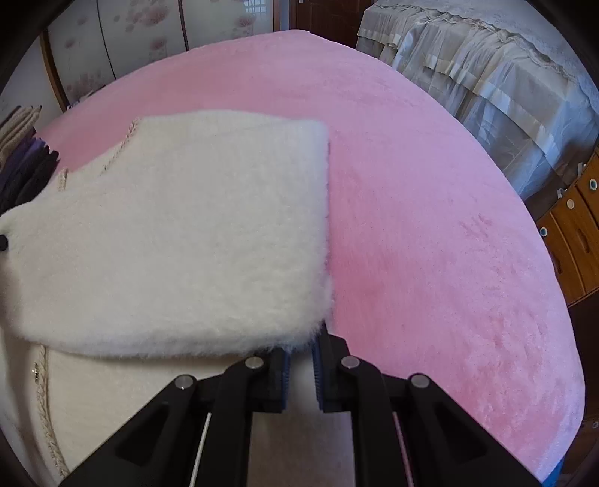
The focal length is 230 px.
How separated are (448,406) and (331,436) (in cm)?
7.0

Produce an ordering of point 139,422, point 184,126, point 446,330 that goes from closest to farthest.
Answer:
1. point 139,422
2. point 446,330
3. point 184,126

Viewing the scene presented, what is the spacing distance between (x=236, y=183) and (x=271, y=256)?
0.064 m

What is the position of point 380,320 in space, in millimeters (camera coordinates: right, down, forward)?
(45, 36, 124)

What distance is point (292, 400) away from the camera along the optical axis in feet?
0.333

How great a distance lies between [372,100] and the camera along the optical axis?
25.2cm

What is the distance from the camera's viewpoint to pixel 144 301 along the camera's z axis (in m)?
0.109

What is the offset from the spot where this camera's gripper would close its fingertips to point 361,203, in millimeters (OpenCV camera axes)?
(43, -76, 33)

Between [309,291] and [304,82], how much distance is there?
33.2 cm

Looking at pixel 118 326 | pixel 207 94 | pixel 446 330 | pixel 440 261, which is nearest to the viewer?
pixel 118 326

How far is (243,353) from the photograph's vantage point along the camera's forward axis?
0.102 metres

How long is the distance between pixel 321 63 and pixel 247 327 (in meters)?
0.500

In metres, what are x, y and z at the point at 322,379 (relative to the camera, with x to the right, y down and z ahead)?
(0.007, 0.042, 0.072)

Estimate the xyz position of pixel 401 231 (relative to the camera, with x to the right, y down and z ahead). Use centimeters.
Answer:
(7.2, -1.9, 15.2)

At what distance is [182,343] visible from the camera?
101mm

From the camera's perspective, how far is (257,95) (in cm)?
25.7

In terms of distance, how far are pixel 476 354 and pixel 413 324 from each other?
5.6 cm

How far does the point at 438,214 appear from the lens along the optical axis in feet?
0.531

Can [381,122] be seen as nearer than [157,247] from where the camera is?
No

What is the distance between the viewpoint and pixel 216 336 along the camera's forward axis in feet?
0.331

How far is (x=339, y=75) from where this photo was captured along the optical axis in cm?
30.2

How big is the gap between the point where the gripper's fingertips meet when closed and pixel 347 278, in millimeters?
36

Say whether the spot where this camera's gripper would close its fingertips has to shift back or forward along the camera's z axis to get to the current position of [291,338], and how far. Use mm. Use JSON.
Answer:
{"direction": "back", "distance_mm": 28}

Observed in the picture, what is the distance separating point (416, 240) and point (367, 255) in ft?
0.139

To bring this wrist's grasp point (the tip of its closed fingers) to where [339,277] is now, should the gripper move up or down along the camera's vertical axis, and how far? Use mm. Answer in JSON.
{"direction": "up", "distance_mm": 24}

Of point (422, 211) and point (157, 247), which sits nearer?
point (157, 247)

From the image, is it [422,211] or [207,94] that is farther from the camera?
[207,94]
